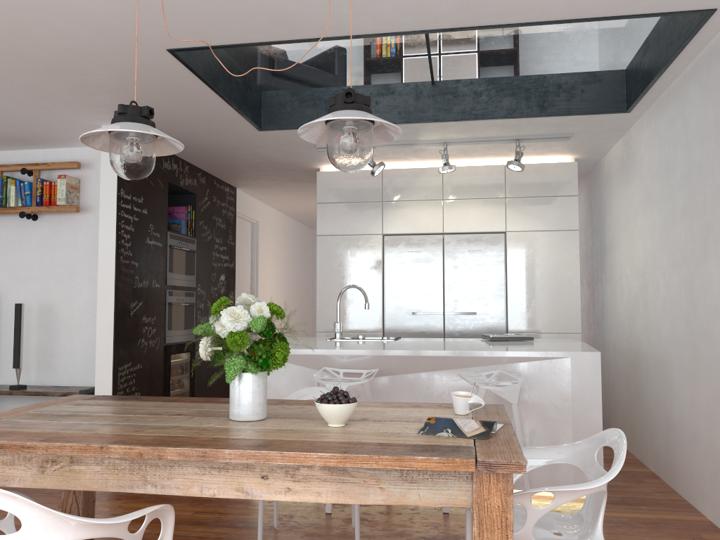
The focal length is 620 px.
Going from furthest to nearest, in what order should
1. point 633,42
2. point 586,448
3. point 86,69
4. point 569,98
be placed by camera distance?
1. point 569,98
2. point 633,42
3. point 86,69
4. point 586,448

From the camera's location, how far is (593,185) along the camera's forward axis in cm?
614

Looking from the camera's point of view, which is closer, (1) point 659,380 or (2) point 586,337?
(1) point 659,380

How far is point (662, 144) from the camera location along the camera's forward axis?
4021 mm

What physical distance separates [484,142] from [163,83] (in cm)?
256

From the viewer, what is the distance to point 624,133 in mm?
4915

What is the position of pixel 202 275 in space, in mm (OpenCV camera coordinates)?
(-1553, 52, 6134)

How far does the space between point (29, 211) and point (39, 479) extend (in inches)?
155

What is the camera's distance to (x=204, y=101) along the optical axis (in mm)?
4159

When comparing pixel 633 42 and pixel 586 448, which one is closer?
pixel 586 448

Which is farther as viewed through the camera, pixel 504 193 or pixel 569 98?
pixel 504 193

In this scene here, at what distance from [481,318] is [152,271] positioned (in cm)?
289

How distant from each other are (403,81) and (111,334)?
2.85 metres

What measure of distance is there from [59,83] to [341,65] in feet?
5.92

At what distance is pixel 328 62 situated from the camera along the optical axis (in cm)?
427

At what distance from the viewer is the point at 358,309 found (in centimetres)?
583

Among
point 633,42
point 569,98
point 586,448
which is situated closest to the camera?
point 586,448

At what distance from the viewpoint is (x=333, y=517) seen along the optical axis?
336 centimetres

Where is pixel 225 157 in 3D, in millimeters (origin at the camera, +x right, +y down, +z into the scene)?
(-1230, -1025, 5697)

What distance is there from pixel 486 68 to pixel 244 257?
4166 mm

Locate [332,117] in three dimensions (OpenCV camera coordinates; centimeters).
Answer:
(-9, -50, 205)

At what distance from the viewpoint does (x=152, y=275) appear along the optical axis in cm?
516

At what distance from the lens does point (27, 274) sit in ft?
17.5
